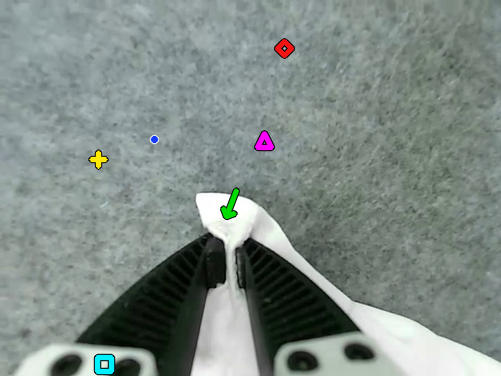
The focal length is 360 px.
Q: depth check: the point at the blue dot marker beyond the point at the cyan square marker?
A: Yes
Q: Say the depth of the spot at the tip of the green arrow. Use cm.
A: 11.8
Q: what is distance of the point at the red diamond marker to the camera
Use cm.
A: 10.9
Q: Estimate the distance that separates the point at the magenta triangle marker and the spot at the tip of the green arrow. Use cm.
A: 2.8
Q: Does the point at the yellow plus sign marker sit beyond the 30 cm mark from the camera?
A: No
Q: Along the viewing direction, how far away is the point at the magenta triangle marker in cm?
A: 11.5
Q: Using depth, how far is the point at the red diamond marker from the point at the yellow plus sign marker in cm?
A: 6.6
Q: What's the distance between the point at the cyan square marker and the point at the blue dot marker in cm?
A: 6.4
